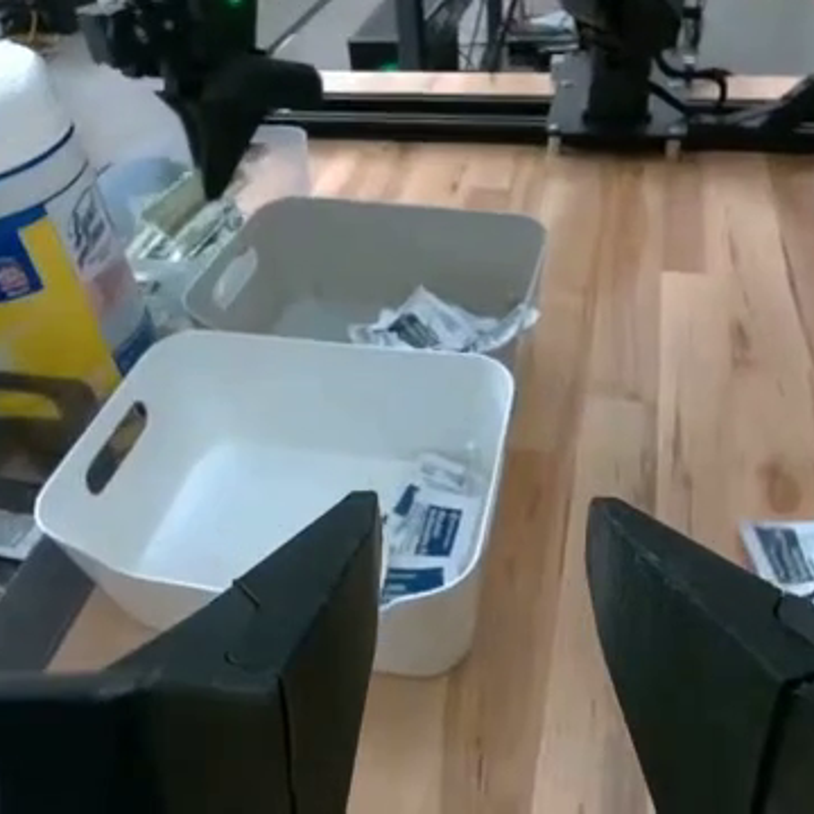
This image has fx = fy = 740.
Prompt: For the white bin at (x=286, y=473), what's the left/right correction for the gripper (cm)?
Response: Left: 9.1 cm

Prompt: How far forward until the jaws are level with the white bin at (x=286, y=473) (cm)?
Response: 28.3 cm

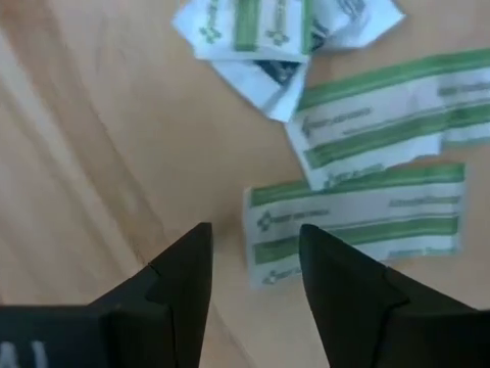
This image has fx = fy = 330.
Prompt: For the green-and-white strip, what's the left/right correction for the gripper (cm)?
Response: Right: 3.5 cm

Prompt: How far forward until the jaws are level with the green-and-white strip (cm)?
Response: 1.1 cm

